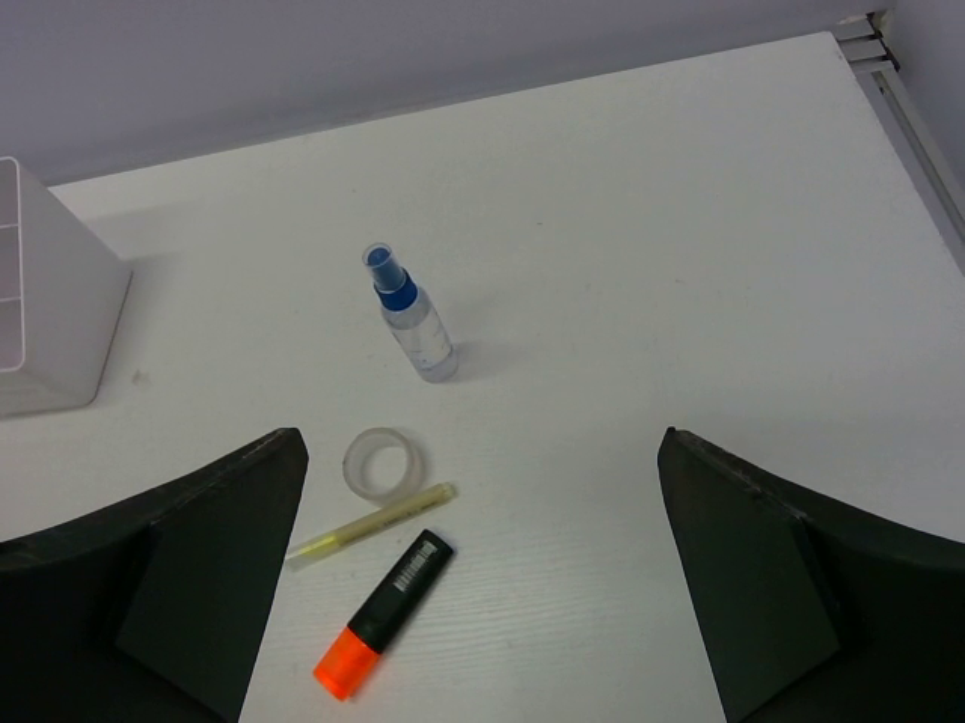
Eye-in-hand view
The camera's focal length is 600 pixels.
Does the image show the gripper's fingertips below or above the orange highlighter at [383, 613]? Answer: above
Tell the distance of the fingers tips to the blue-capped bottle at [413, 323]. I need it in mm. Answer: 222 mm
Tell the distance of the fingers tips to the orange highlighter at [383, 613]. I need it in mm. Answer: 243 mm
